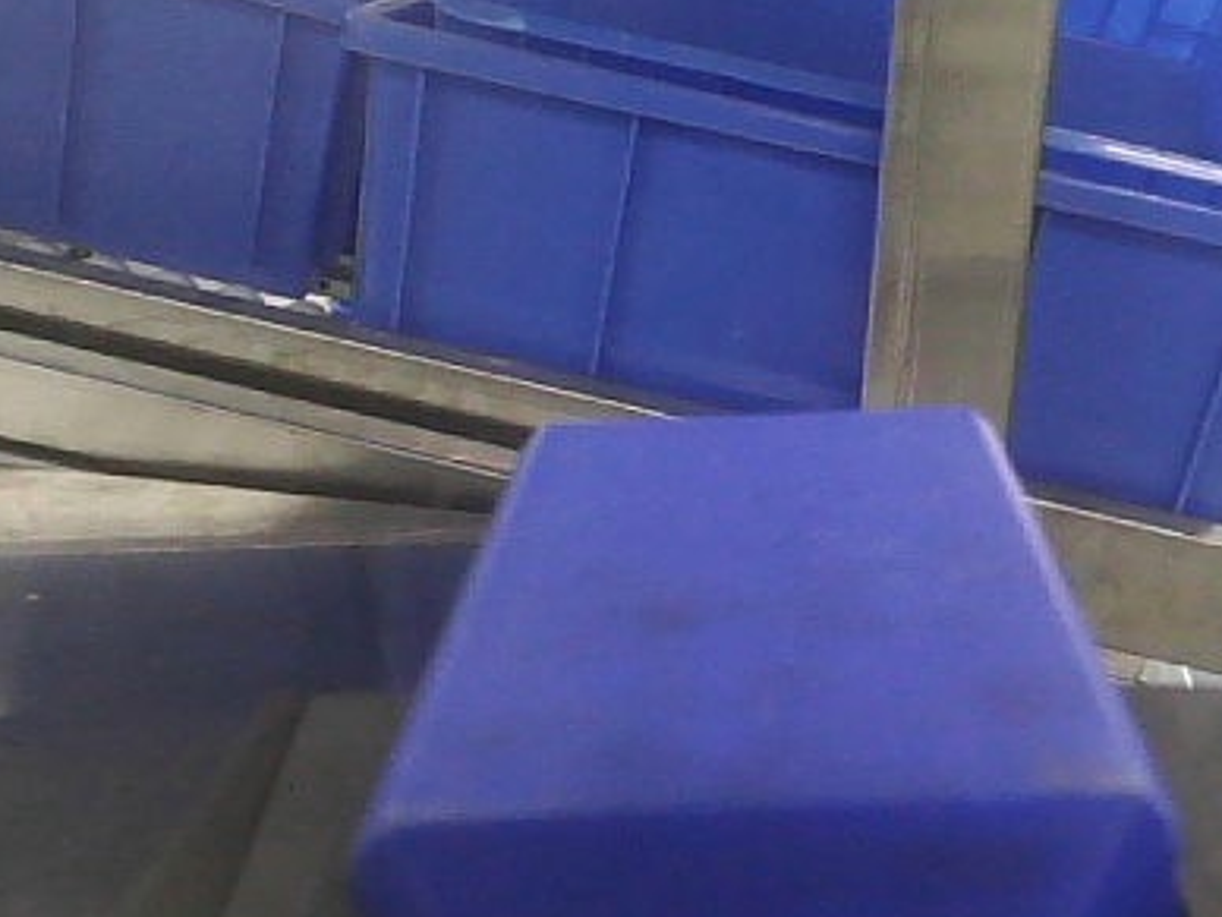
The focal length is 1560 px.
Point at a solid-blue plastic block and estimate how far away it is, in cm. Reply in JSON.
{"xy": [770, 609], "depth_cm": 9.0}
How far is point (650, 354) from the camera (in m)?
0.736
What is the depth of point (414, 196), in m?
0.723
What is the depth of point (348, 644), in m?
0.585
